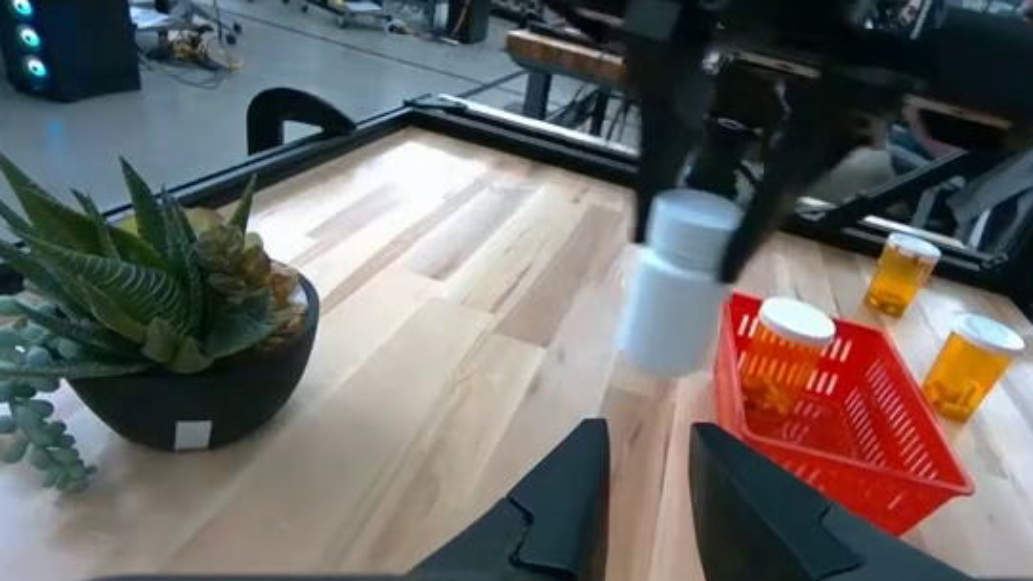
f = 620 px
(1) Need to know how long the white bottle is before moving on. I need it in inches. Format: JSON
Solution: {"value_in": 3.0}
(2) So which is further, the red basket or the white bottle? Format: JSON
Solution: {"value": "red basket"}
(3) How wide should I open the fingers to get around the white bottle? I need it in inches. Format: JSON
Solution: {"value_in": 1.5}
